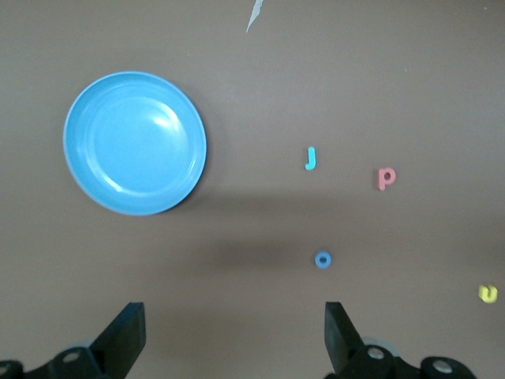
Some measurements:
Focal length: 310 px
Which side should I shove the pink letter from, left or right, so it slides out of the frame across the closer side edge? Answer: left
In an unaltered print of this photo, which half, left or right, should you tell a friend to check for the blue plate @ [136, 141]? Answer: left
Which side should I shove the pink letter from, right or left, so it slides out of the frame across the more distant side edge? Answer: right
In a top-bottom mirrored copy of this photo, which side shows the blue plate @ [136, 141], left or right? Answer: left
